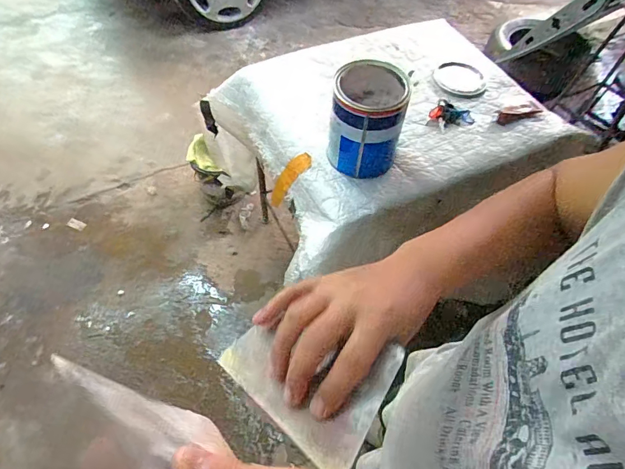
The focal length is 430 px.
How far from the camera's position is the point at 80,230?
5.961 ft

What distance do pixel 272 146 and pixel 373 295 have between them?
88.1 centimetres

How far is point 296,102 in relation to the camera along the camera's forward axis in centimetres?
118.7

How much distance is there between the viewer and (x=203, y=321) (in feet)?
5.218

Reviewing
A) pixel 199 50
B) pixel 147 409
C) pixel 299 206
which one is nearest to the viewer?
pixel 147 409

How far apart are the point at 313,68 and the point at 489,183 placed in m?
0.593

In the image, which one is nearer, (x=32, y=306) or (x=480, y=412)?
(x=480, y=412)

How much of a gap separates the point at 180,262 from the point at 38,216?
0.677m

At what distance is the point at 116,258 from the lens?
5.579 ft

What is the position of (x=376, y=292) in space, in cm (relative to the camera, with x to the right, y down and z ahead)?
(5.0, 4.5, 33.3)

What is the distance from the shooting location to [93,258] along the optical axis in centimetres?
170.9

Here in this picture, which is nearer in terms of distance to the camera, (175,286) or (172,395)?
(172,395)

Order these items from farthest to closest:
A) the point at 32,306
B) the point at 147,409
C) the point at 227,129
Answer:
the point at 32,306
the point at 227,129
the point at 147,409

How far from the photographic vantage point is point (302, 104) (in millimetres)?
1182

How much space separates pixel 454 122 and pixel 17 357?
157.3cm

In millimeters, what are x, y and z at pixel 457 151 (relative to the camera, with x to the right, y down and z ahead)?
(367, -210, 1082)

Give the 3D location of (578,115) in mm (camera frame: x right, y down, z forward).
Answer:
(1310, -588, 2103)

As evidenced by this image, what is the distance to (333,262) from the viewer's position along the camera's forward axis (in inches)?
37.77

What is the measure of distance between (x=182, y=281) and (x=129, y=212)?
442mm

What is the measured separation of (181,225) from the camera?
5.945 feet

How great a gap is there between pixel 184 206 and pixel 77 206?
1.549 ft

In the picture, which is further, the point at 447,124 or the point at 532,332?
the point at 447,124

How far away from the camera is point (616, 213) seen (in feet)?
1.009
